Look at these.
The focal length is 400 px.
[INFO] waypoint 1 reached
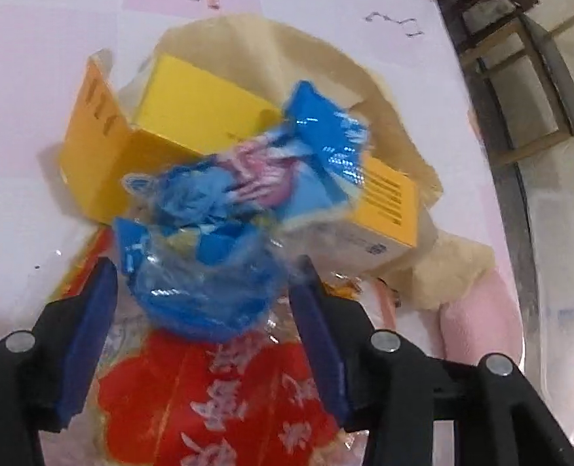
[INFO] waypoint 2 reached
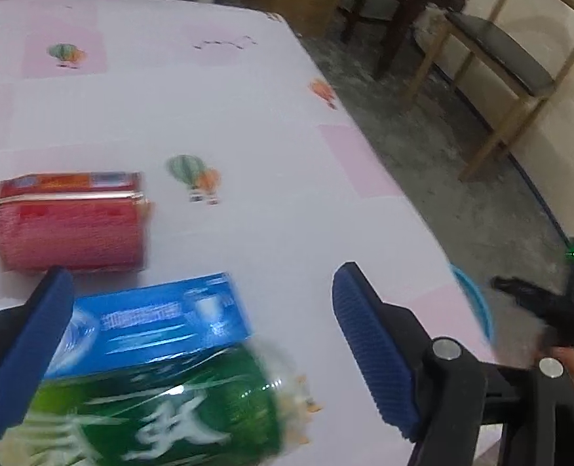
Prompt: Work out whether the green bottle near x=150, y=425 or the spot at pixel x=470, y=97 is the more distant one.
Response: spot at pixel x=470, y=97

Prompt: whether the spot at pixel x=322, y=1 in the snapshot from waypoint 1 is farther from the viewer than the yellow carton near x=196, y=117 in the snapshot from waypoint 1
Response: yes

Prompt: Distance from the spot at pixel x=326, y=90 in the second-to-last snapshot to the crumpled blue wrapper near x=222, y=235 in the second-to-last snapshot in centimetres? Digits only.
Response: 12.2

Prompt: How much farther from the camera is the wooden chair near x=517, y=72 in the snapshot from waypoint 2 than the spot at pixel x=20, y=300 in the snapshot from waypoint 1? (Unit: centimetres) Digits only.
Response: 86.0

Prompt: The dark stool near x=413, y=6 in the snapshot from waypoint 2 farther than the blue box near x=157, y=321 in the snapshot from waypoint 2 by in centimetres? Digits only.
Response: 99.2

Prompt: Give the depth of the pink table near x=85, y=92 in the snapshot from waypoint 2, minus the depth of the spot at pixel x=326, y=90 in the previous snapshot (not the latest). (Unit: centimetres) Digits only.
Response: 13.4

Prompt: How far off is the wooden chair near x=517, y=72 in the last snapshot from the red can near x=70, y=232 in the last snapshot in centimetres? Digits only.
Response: 123.1

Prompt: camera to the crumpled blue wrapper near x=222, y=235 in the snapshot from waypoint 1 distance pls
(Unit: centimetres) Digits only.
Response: 10.7

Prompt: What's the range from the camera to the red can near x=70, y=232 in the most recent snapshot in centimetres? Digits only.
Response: 19.8

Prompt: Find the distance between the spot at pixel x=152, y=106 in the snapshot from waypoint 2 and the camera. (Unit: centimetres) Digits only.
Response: 34.8

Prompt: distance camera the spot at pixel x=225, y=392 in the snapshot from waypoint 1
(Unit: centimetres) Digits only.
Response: 11.5

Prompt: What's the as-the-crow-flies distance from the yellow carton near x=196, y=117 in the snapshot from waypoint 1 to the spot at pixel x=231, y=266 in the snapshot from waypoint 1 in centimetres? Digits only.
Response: 4.4

